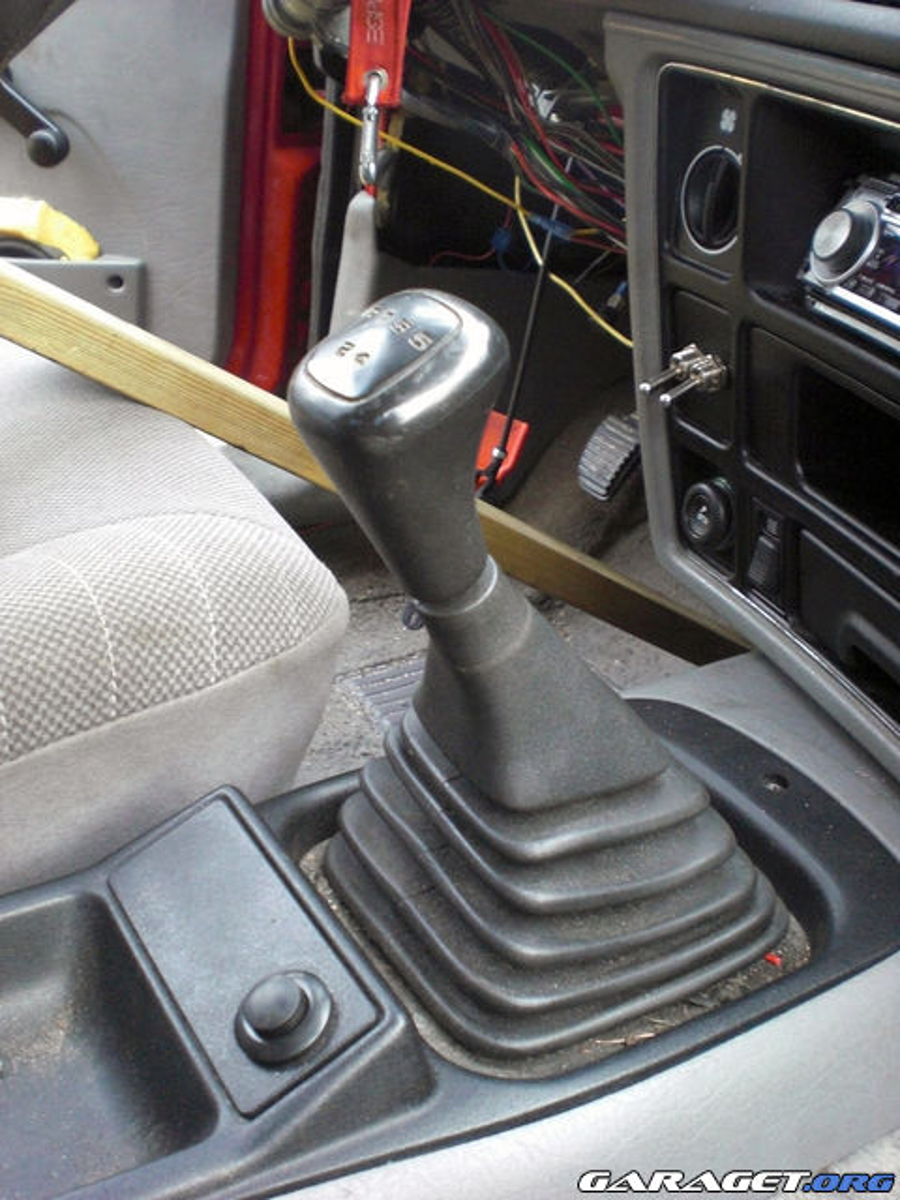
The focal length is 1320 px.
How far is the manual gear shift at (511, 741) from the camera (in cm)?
45.9
